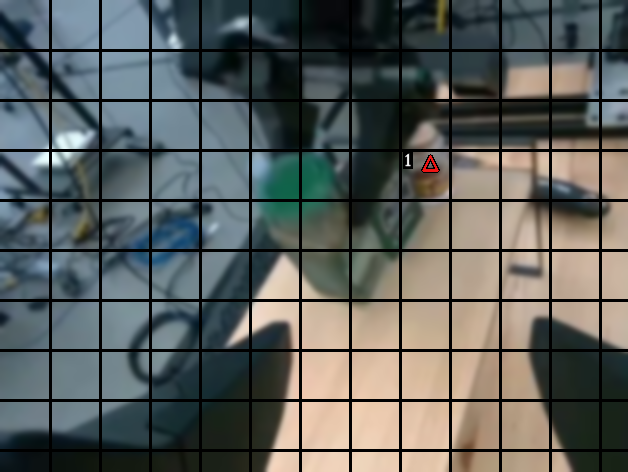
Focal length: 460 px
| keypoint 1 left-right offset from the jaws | Right by 34 millimetres |
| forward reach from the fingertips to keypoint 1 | 287 millimetres |
